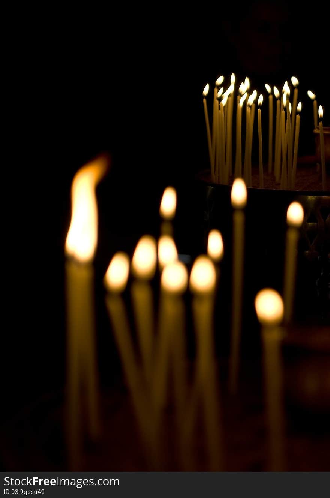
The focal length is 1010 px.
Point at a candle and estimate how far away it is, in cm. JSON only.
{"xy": [83, 306], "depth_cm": 68.3}
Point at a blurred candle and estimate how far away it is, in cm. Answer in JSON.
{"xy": [237, 277], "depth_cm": 81.5}
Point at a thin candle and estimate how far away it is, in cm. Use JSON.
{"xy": [291, 256], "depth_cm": 83.8}
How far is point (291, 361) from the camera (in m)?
0.761
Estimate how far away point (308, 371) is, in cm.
75.5
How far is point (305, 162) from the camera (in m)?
1.072
